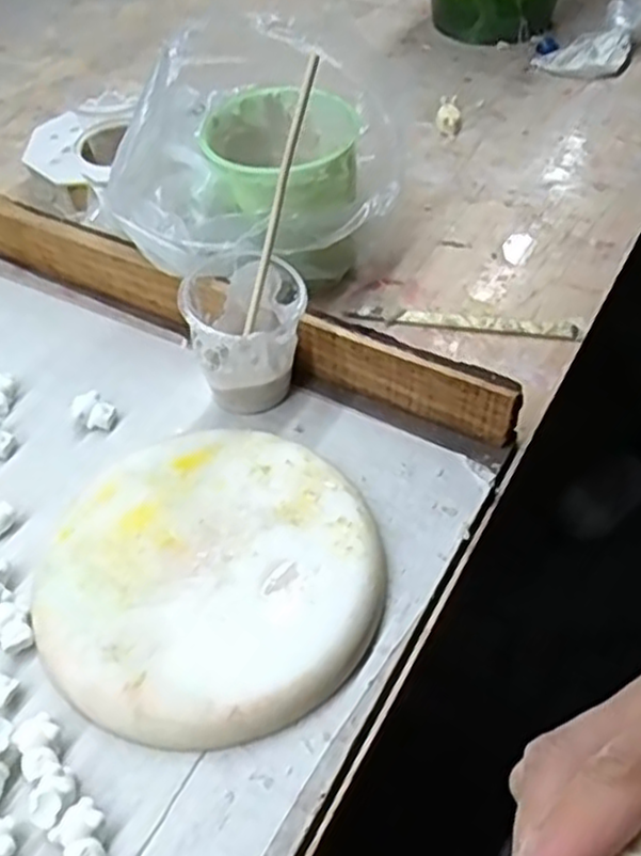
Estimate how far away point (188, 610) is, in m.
0.372
